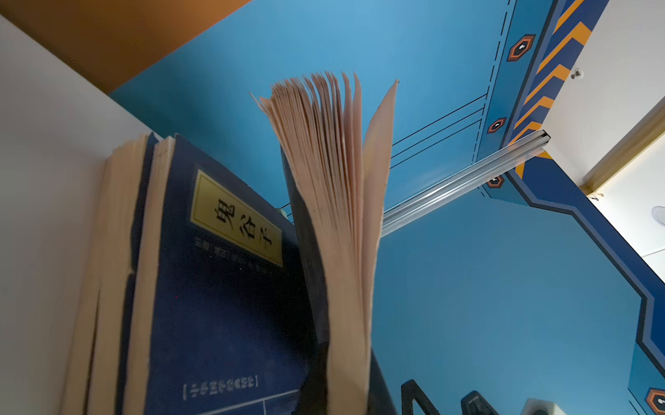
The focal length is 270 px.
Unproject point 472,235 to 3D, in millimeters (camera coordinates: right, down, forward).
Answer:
(357, 66, 687)

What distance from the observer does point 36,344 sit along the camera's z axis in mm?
99

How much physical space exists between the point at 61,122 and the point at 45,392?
112mm

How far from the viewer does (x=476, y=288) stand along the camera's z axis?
25.36 inches

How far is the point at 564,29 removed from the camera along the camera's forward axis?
423 mm

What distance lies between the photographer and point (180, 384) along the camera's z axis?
10.9 centimetres

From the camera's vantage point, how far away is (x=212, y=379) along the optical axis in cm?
12.3

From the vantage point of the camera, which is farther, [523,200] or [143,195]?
[523,200]

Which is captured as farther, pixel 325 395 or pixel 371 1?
pixel 371 1

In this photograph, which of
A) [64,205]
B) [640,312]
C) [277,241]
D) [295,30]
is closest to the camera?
[64,205]

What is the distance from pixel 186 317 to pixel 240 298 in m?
0.035

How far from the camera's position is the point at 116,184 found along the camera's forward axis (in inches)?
5.43

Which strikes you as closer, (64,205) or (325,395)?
(325,395)

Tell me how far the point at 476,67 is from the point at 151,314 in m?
0.502

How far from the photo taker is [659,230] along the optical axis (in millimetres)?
1635

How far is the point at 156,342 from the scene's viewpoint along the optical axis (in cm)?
10.6

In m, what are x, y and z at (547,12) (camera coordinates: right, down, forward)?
(0.317, -0.269, 0.384)

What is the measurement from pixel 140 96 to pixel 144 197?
221 millimetres

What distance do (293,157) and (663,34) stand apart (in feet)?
6.609

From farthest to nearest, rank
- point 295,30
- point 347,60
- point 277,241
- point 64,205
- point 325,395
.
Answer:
point 347,60, point 295,30, point 277,241, point 64,205, point 325,395

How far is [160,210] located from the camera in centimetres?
12.7

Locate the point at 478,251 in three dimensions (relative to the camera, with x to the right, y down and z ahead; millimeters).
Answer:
(365, 101, 670)

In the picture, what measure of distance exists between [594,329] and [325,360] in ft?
2.424
